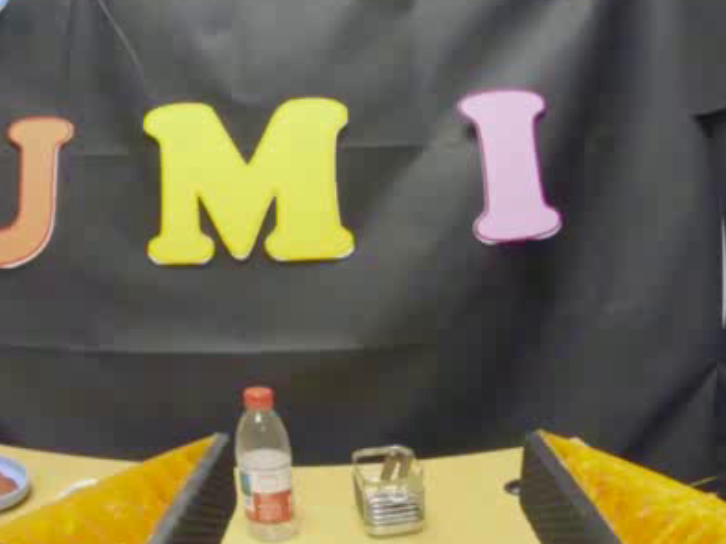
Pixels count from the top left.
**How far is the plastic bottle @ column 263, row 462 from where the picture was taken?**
0.63 m

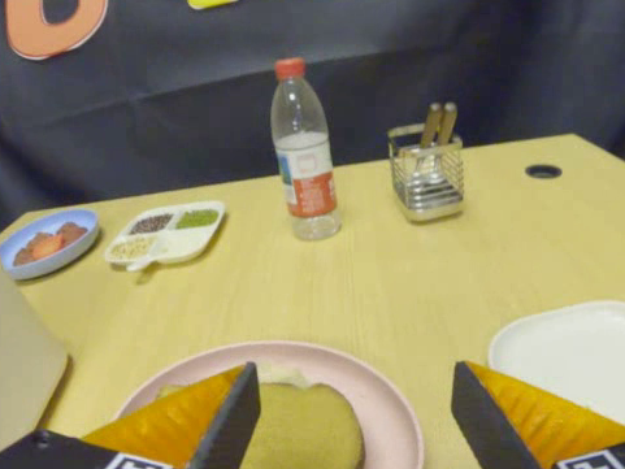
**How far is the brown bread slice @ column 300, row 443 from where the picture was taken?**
0.21 m

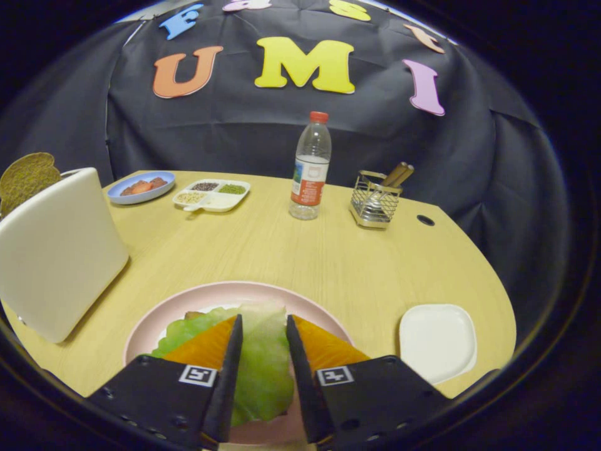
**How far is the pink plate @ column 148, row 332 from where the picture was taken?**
0.12 m

